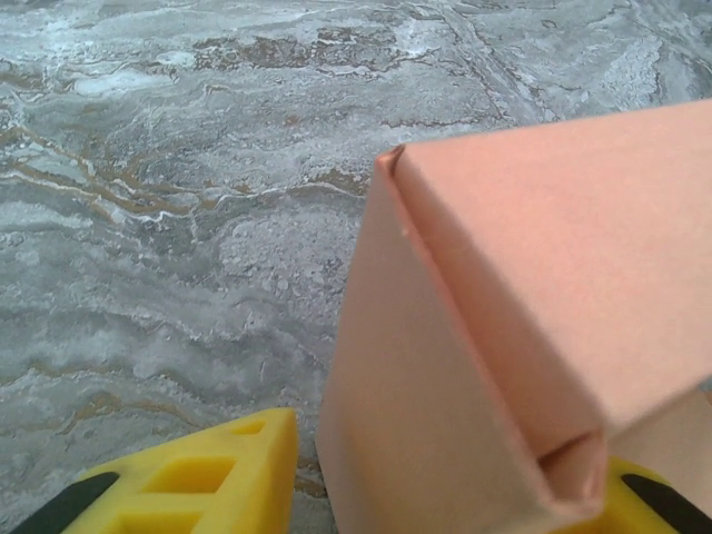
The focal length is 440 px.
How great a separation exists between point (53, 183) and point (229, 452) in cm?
13.9

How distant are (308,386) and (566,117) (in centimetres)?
22.3

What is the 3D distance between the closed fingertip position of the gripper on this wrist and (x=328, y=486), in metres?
0.038

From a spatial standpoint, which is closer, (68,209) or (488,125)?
(68,209)

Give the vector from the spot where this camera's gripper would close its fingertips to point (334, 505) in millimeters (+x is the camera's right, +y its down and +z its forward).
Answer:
(-9, 29, 24)

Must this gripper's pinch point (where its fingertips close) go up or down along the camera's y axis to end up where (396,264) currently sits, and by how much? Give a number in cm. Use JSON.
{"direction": "up", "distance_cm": 3.5}

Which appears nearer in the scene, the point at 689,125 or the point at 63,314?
the point at 689,125

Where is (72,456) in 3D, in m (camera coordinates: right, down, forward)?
(-0.076, 0.050, 0.114)

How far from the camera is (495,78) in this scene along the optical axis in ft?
0.864

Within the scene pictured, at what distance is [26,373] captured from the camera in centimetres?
12.2

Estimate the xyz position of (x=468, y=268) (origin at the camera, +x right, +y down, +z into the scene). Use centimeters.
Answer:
(1.3, 0.0, 5.2)

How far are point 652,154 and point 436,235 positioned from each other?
4.2cm

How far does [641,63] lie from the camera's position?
32.1cm

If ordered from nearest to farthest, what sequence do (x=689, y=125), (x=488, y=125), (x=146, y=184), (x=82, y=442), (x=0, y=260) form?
(x=689, y=125), (x=82, y=442), (x=0, y=260), (x=146, y=184), (x=488, y=125)

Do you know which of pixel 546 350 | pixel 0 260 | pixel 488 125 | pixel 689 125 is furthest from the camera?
pixel 488 125

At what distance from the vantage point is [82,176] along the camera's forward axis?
0.528 feet

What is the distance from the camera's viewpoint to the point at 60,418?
118 millimetres

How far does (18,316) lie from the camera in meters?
0.129

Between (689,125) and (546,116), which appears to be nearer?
(689,125)

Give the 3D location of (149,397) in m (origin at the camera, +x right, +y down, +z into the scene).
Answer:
(-0.061, 0.038, 0.125)

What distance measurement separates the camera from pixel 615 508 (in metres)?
0.056

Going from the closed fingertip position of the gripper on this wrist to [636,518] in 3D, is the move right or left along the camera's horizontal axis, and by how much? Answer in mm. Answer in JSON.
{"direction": "right", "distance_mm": 33}

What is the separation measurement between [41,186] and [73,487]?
13.5 cm

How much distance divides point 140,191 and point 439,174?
14.2 centimetres

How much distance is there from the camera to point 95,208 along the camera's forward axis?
15.5 centimetres

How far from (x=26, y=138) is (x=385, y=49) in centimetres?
18.5

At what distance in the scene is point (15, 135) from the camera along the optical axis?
0.539 ft
